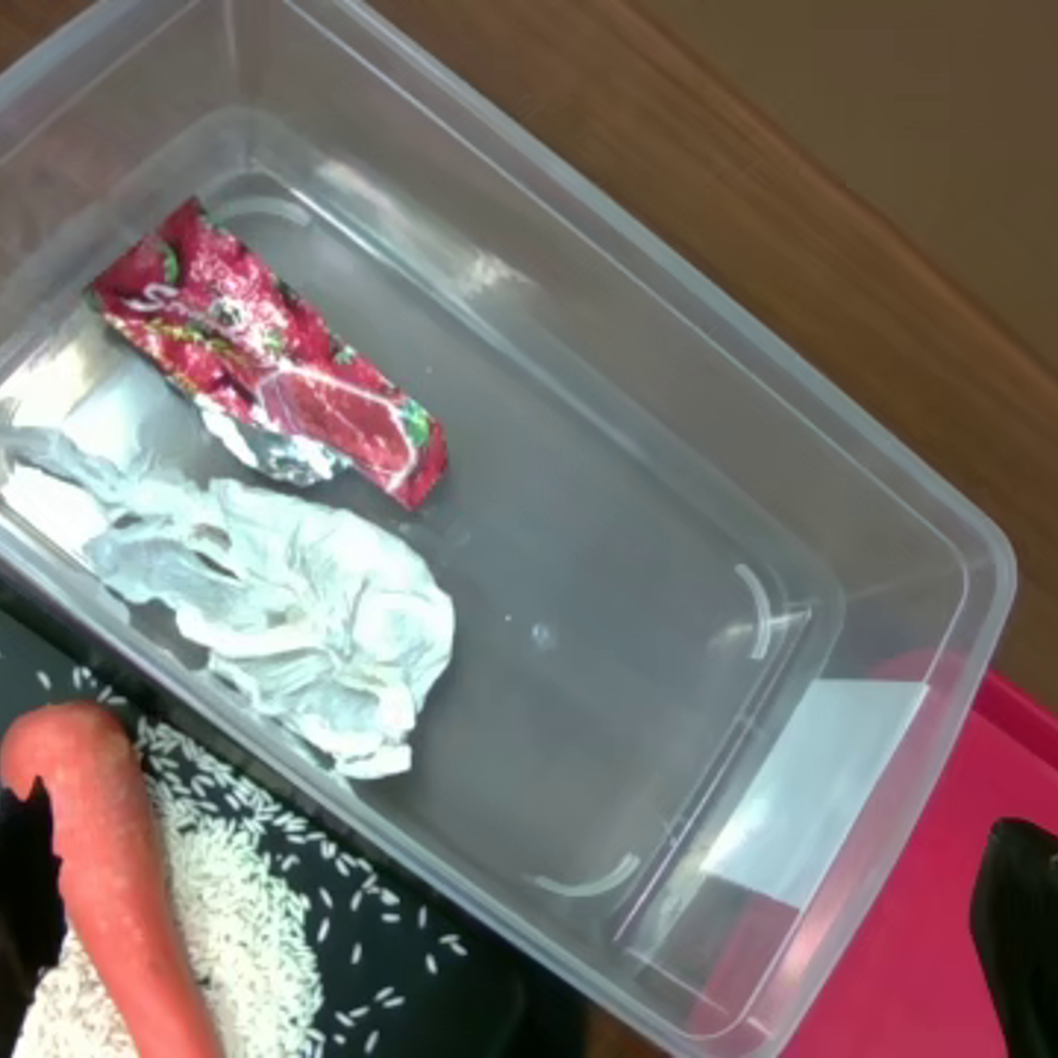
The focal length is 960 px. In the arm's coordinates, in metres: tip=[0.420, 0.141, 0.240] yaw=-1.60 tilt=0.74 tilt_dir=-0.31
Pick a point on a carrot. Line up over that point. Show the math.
Carrot: at (69, 750)
Spot straight below the gripper: (362, 807)
Offset right in the image ≈ -0.082 m
Offset up in the image ≈ 0.014 m
Image right, in the arm's axes = (cos(yaw), sin(yaw)) = (cos(-1.60), sin(-1.60)) = (-0.029, -1.000)
Image up, in the arm's axes = (-sin(yaw), cos(yaw)) = (1.000, -0.029)
Move = offset right * image right + offset up * image up = -0.082 * (-0.029, -1.000) + 0.014 * (1.000, -0.029) = (0.016, 0.082) m
New position = tip + move = (0.420, 0.141) + (0.016, 0.082) = (0.436, 0.223) m
Distance to move = sqrt(0.016^2 + 0.082^2) = 0.084 m
Lined up before the move (within 0.02 m)? 0.084 >= 0.02, so no
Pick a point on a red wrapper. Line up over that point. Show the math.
Red wrapper: at (195, 298)
Spot straight below the gripper: (362, 807)
Offset right in the image ≈ -0.062 m
Offset up in the image ≈ 0.174 m
Image right, in the arm's axes = (cos(yaw), sin(yaw)) = (cos(-1.60), sin(-1.60)) = (-0.029, -1.000)
Image up, in the arm's axes = (-sin(yaw), cos(yaw)) = (1.000, -0.029)
Move = offset right * image right + offset up * image up = -0.062 * (-0.029, -1.000) + 0.174 * (1.000, -0.029) = (0.176, 0.057) m
New position = tip + move = (0.420, 0.141) + (0.176, 0.057) = (0.596, 0.198) m
Distance to move = sqrt(0.176^2 + 0.057^2) = 0.185 m
Lined up before the move (within 0.02 m)? 0.185 >= 0.02, so no
